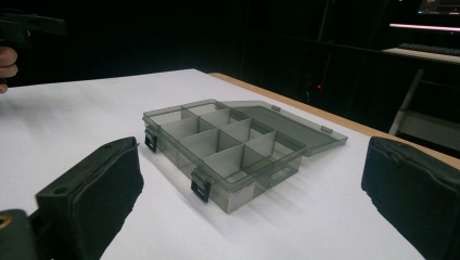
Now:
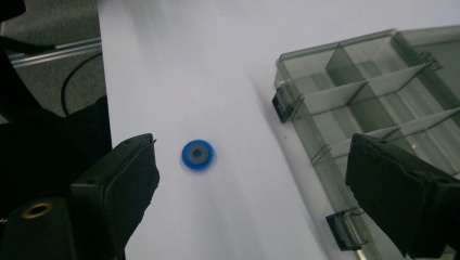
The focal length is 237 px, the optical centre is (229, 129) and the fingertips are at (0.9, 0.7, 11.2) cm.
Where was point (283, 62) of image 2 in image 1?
[147, 115]
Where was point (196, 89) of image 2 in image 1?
[83, 147]
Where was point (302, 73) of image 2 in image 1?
[164, 121]
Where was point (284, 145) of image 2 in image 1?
[158, 164]
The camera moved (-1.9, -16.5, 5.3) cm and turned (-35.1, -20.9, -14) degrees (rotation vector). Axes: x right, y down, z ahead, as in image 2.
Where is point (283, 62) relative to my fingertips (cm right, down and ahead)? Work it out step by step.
In image 1: (147, 115)
Lens distortion: small
Without the rotation = (147, 115) rotated by (35.1, 20.9, 14) degrees = (257, -68)
Parallax in y = -68 - 62 = -130 px
Pixels from centre = -68 - 129 = -197 px
Depth = (focal length · move down - pixels from centre · move ahead) / parallax = (237 · (-16.5) - (-197) · 5.3) / (-130) = (-3910.5 - (-1044.1)) / (-130) = -2866.4 / (-130) = 22.0 cm
Right of the camera = (x - centre x) · depth / focal length = (283 - 229) · 22.0 / 237 = 5.0 cm
Down from the camera = (y - centre y) · depth / focal length = (62 - 129) · 22.0 / 237 = -6.2 cm
From the fingertips = (right, down, depth) - fingertips = (5.0, -6.2, 22.0) - (0.9, 0.7, 11.2) = (4.1, -6.9, 10.8) cm
Would the fingertips close on that exact spot? no
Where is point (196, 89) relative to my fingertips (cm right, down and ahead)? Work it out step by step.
In image 1: (83, 147)
Lens distortion: small
Without the rotation = (83, 147) rotated by (35.1, 20.9, 14) degrees = (188, -32)
Parallax in y = -32 - 89 = -121 px
Pixels from centre = -32 - 129 = -161 px
Depth = (focal length · move down - pixels from centre · move ahead) / parallax = (237 · (-16.5) - (-161) · 5.3) / (-121) = (-3910.5 - (-853.3)) / (-121) = -3057.2 / (-121) = 25.3 cm
Right of the camera = (x - centre x) · depth / focal length = (196 - 229) · 25.3 / 237 = -3.5 cm
Down from the camera = (y - centre y) · depth / focal length = (89 - 129) · 25.3 / 237 = -4.3 cm
From the fingertips = (right, down, depth) - fingertips = (-3.5, -4.3, 25.3) - (0.9, 0.7, 11.2) = (-4.4, -5.0, 14.1) cm
Would the fingertips close on that exact spot? no
